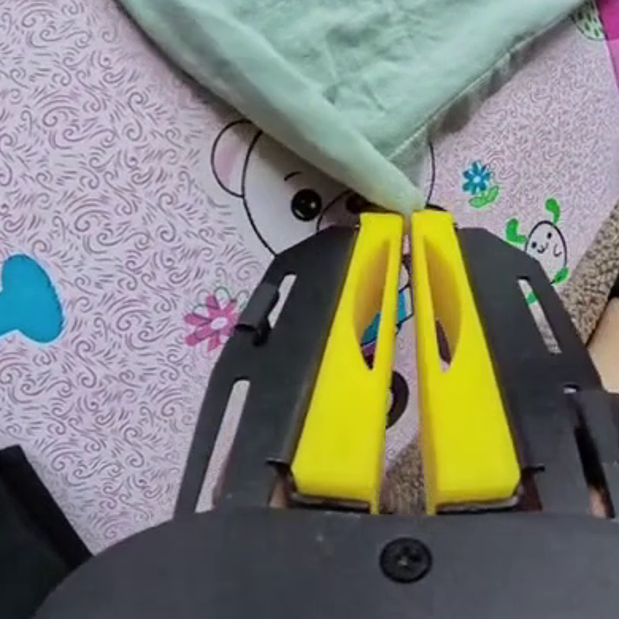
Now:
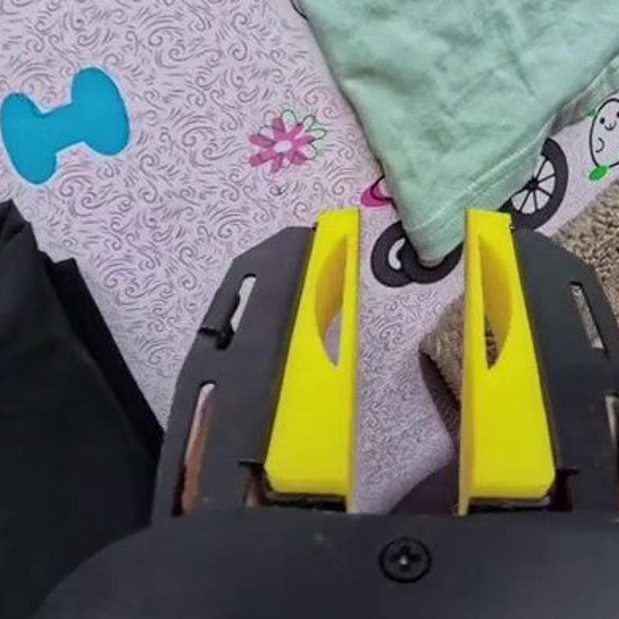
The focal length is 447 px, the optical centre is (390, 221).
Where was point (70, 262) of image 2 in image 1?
[16, 448]
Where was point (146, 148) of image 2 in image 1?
[81, 334]
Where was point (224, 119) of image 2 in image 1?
[157, 302]
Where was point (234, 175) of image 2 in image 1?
[171, 355]
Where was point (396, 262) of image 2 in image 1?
hidden
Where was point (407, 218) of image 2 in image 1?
hidden
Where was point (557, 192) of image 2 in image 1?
hidden
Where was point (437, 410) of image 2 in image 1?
hidden
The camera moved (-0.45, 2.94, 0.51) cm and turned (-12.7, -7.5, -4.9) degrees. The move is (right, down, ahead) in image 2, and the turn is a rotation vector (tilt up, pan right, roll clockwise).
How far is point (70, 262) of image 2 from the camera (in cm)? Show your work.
In image 1: (16, 448)
Lens distortion: too large to triangulate
Estimated depth ≈ 15.2 cm
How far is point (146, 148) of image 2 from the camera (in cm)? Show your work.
In image 1: (81, 334)
Lens distortion: too large to triangulate
Estimated depth ≈ 16.4 cm
